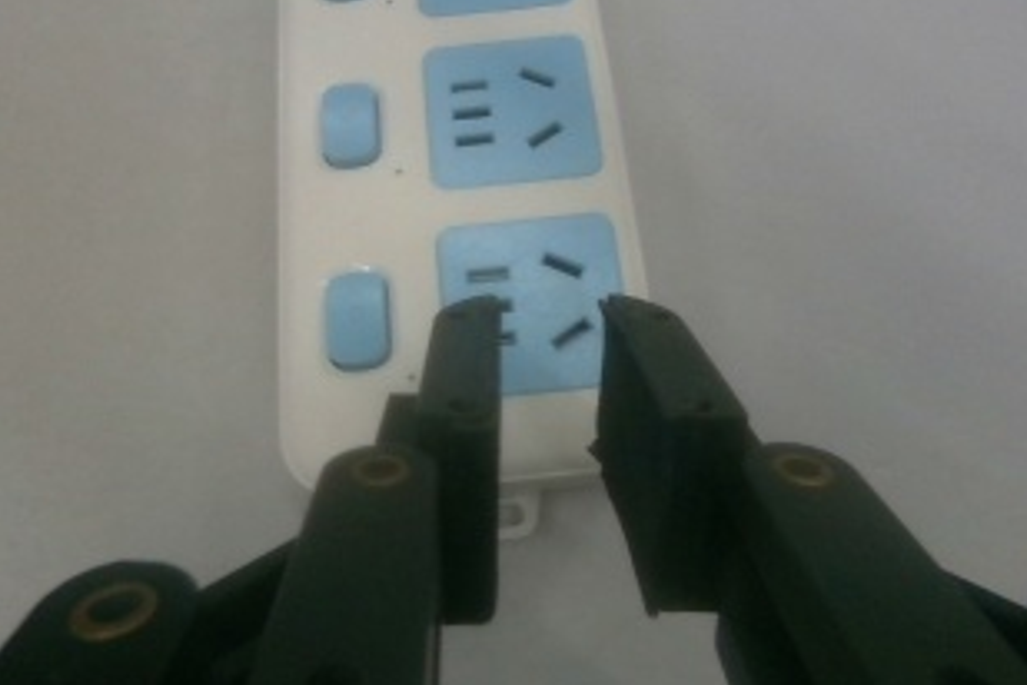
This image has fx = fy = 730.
With the camera held level facing south, which way from centre lies the blue switches near (350, 314), east or west?
A) east B) west
=> A)
Suppose a haze effect is added that grows stronger toward the top of the picture; which of the blue switches near (350, 314) or the power strip near (450, 191) looks hazier?
A) the power strip B) the blue switches
=> A)
